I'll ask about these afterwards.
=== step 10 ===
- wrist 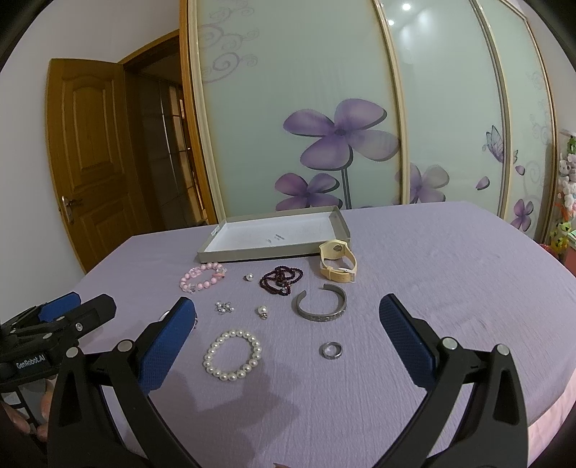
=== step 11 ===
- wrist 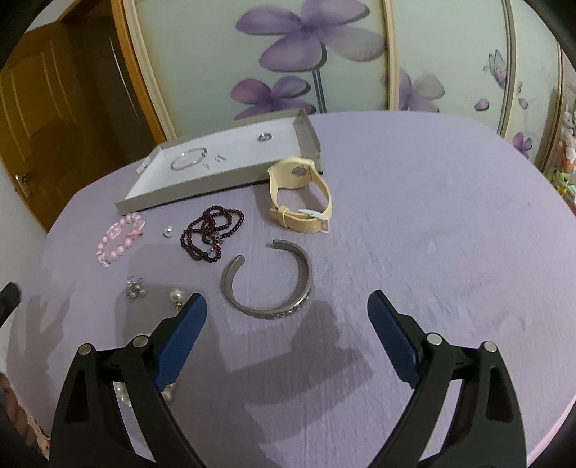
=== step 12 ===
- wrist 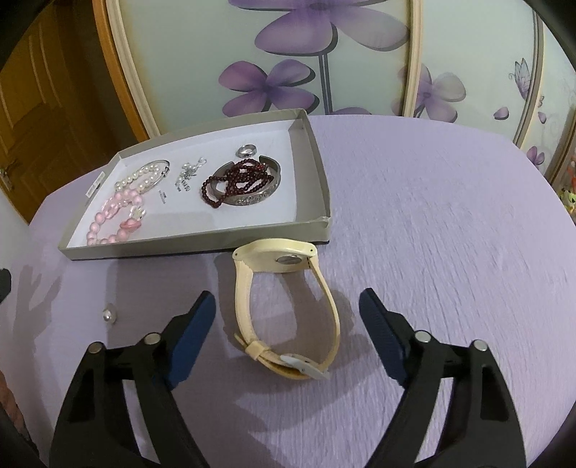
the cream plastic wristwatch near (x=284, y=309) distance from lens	0.13 metres.
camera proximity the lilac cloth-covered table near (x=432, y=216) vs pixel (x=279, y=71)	The lilac cloth-covered table near (x=432, y=216).
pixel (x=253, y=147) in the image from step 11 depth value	0.32 metres.
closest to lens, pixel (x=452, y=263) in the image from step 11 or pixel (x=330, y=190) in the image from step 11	Pixel (x=452, y=263) in the image from step 11.
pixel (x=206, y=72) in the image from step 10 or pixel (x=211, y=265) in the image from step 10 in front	Pixel (x=211, y=265) in the image from step 10.
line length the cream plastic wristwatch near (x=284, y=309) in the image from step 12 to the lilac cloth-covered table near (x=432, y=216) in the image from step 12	0.14 metres.
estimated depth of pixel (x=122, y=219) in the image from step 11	0.25 metres.
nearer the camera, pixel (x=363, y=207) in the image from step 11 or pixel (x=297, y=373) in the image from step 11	Pixel (x=297, y=373) in the image from step 11.
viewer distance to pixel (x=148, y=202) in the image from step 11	0.25 metres.
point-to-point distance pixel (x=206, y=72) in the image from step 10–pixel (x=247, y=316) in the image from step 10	0.93 metres.
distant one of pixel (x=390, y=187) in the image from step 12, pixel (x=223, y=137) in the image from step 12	Pixel (x=223, y=137) in the image from step 12.
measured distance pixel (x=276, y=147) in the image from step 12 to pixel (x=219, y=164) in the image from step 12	0.07 metres.
